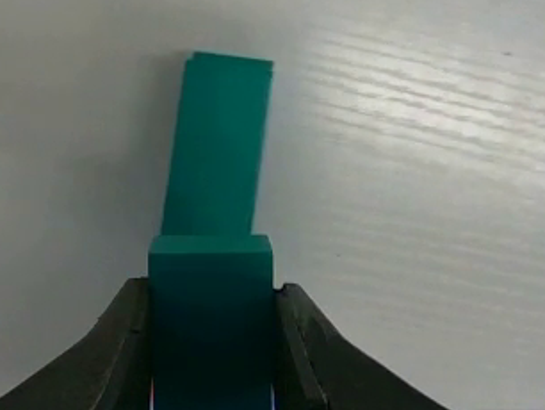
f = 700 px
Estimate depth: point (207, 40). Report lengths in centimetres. The depth is 23.1 cm.
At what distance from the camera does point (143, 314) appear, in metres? About 0.122 m from the camera.
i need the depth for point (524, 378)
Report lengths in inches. 9.8 in or so.
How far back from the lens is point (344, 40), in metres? Looks like 0.231 m.
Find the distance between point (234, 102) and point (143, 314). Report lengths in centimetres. Roughly 9.1 cm.
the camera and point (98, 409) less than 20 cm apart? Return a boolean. true
